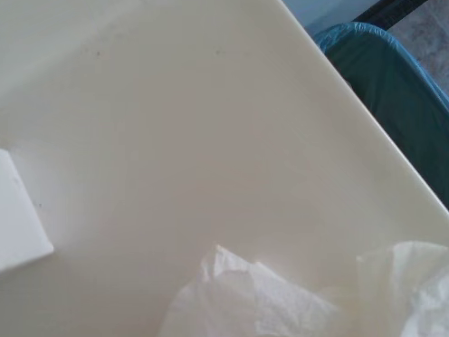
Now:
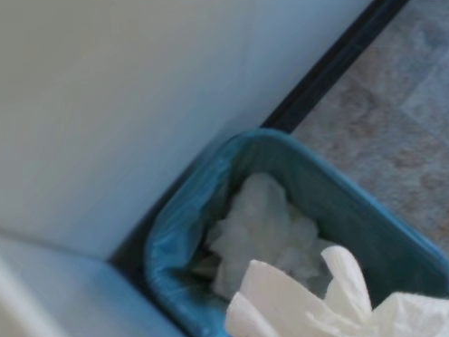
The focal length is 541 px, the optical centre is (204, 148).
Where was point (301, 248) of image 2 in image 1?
hidden
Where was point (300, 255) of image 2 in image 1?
hidden
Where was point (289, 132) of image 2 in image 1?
hidden
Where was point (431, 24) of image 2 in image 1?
out of view
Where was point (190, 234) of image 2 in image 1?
hidden
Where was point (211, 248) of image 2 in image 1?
hidden
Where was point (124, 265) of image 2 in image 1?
hidden
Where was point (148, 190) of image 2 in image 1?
hidden
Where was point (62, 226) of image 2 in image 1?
hidden
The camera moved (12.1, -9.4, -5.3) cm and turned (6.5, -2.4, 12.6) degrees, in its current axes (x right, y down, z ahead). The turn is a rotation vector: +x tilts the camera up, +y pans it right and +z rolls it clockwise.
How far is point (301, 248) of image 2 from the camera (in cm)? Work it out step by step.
In image 1: hidden, so can't triangulate
Depth: about 88.3 cm
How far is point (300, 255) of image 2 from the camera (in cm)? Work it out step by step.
In image 1: hidden, so can't triangulate
Depth: about 88.0 cm
